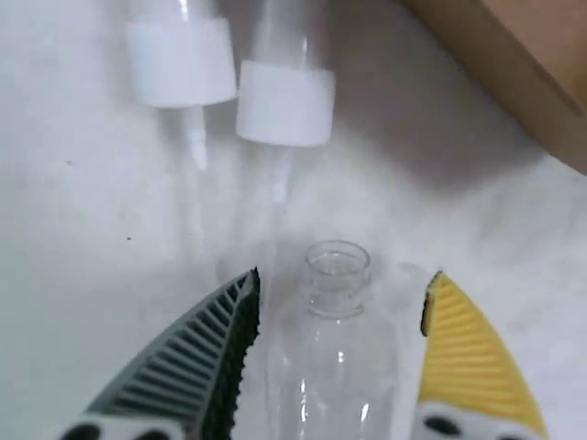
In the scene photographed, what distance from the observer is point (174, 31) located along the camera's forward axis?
0.335 ft

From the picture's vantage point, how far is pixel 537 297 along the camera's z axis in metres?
0.157

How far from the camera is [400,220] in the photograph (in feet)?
0.479

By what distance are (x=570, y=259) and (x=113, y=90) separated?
163 mm

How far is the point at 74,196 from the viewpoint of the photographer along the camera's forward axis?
0.136 metres

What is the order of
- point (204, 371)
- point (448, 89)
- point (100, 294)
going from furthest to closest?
point (100, 294) → point (448, 89) → point (204, 371)

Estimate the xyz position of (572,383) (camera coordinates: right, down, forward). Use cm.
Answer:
(12.5, 7.3, 18.1)

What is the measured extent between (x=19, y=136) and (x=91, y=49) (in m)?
0.035

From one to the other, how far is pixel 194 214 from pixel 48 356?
91mm

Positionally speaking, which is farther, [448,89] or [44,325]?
[44,325]

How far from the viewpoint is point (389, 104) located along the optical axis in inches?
4.88

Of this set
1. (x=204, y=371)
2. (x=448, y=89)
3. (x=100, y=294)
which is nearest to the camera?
(x=204, y=371)

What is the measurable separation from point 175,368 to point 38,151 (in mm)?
83

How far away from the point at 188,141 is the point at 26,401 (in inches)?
5.62

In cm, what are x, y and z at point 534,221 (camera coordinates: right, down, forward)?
(8.4, 0.2, 14.1)

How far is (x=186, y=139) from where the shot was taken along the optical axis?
129mm

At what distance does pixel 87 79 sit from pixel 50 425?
16.2 cm

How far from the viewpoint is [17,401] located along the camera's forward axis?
0.181 meters

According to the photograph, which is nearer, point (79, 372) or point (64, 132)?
point (64, 132)

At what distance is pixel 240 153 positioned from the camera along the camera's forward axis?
0.132 metres

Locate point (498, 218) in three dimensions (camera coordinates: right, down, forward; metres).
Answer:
(0.072, 0.001, 0.142)

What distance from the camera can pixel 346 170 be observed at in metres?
0.136

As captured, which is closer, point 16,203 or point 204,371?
point 204,371
